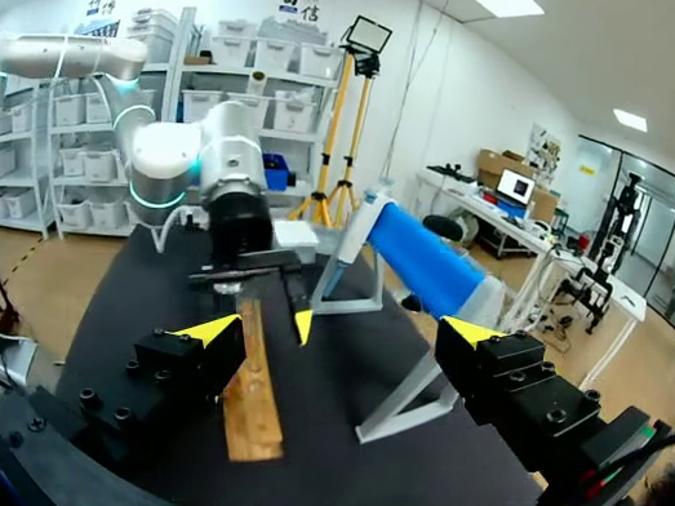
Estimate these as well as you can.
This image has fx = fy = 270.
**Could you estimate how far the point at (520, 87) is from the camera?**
approx. 260.0 cm

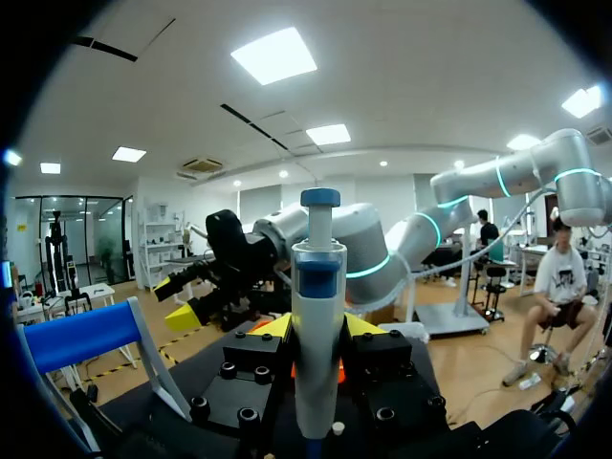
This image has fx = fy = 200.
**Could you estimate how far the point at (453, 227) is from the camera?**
approx. 42.4 cm

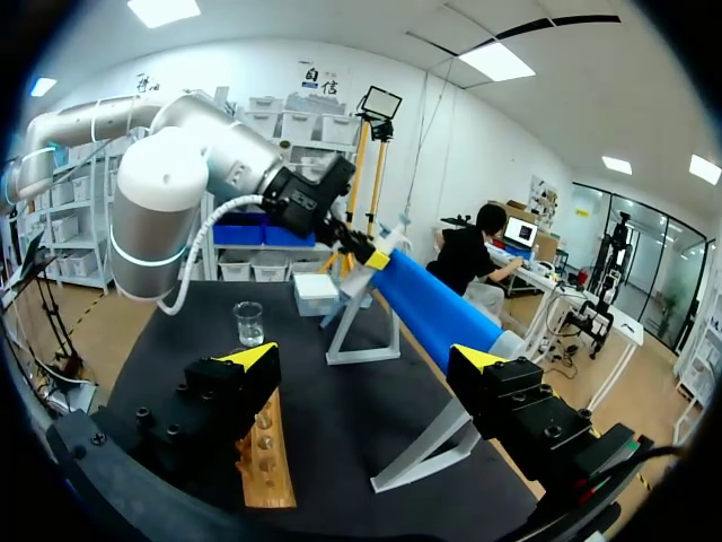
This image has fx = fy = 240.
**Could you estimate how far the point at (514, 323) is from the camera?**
approx. 188.8 cm

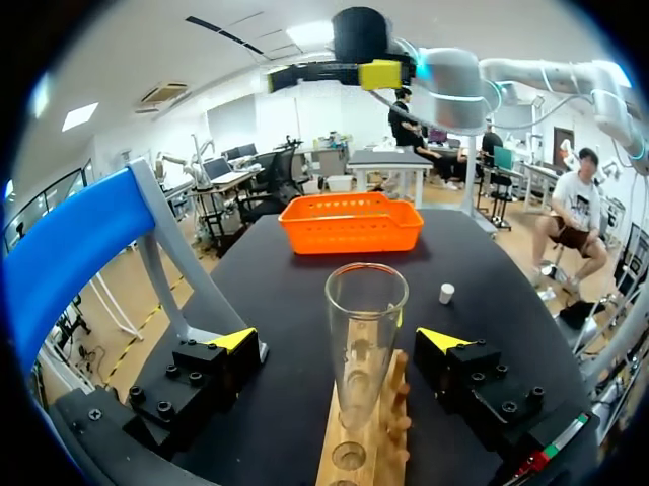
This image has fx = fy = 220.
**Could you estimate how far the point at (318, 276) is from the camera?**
approx. 39.4 cm

